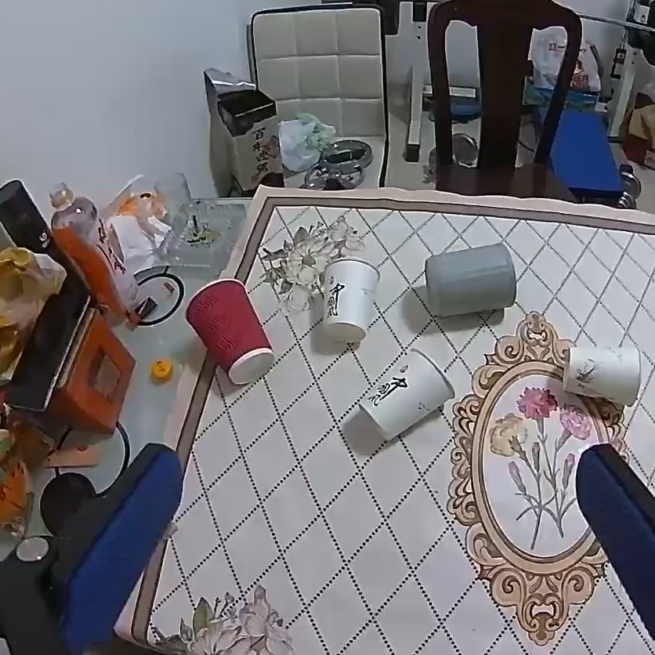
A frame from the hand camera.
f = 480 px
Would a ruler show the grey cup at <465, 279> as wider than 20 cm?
nope
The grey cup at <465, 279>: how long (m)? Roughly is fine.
0.11
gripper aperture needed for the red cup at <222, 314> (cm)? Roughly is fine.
7
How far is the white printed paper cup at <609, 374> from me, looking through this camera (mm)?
498
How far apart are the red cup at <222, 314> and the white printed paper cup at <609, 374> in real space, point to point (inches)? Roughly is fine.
18
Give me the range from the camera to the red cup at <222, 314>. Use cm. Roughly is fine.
55
